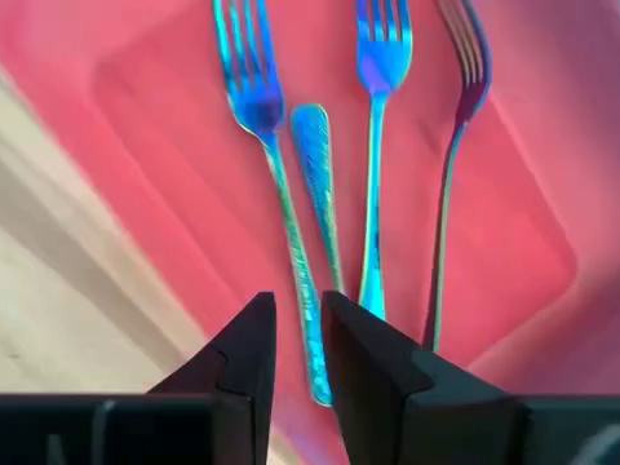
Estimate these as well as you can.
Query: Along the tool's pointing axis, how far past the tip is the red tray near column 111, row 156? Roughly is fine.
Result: 10 centimeters
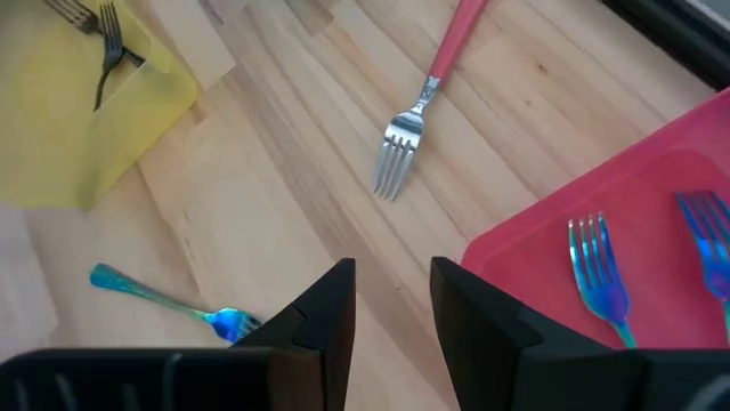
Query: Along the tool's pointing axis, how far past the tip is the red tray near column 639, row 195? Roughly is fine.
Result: 13 centimeters
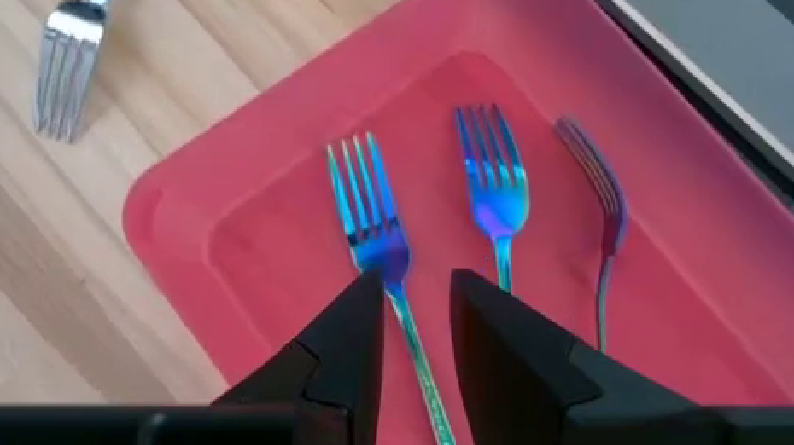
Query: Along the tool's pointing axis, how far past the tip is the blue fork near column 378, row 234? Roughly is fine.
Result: 13 centimeters
